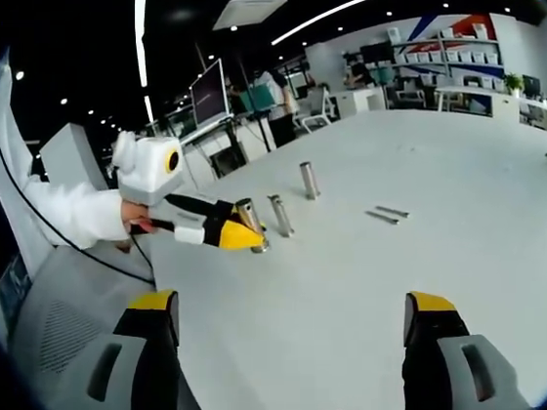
the depth at the point at (268, 136), in centimeters? -> 225.2 cm
Which one is less deep in the scene, the point at (434, 197) or the point at (288, 152)? -> The point at (434, 197)
Looking at this photo, what's the depth of the point at (378, 225), in centimeters? -> 24.6 cm
Let me know the depth of the point at (207, 311). Report lengths in centimeters. -> 21.3 cm
camera distance: the point at (411, 276) less than the point at (250, 136)? Answer yes or no. -> Yes
